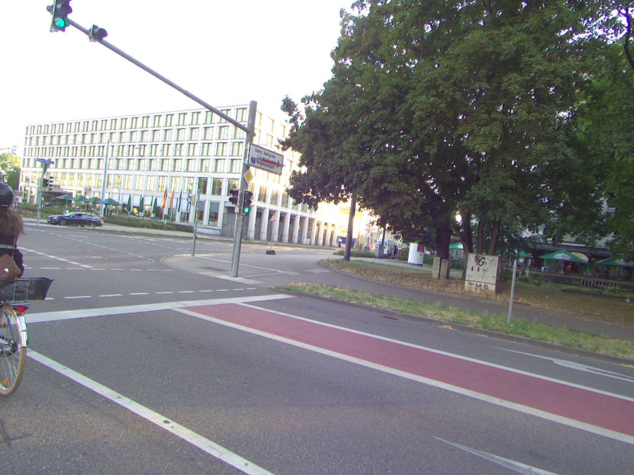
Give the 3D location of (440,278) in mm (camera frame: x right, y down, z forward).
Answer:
(6086, 1948, 19563)

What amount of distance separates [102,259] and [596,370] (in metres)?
15.4

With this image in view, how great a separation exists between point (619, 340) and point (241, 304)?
977 cm

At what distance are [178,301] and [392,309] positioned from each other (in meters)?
5.66

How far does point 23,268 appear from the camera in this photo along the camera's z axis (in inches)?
132

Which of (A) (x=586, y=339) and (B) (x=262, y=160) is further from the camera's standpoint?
(B) (x=262, y=160)

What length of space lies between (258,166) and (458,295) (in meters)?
8.98

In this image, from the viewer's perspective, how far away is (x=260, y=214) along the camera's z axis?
7965 cm

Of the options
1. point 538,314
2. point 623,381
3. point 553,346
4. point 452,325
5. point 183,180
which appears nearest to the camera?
point 623,381

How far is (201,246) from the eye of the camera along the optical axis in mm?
28524

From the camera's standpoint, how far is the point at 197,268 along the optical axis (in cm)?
1621

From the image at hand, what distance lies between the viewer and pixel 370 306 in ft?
36.5

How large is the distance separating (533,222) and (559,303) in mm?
4495

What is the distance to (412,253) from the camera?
37.2 meters

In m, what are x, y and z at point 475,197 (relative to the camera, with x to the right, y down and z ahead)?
(5.17, -1.26, 13.06)

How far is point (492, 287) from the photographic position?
15700 mm

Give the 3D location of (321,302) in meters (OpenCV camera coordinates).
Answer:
(0.13, 1.83, 11.41)

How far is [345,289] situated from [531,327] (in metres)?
5.95

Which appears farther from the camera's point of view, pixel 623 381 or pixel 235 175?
pixel 235 175

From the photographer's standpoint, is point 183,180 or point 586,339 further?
point 183,180

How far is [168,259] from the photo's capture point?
1826 centimetres

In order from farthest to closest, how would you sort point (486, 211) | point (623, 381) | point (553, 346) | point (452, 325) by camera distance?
point (486, 211) > point (452, 325) > point (553, 346) > point (623, 381)

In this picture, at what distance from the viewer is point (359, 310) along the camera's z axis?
10841 millimetres
